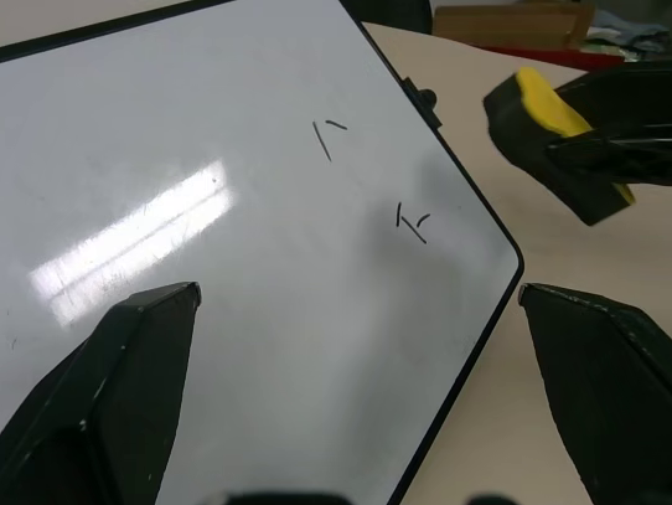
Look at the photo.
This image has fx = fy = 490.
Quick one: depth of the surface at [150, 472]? Roughly 7.3 centimetres from the viewpoint.
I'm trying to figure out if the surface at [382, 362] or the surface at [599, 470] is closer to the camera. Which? the surface at [599, 470]
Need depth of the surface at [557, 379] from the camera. Somewhere near 9.1 centimetres.
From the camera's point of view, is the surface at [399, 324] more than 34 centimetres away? No
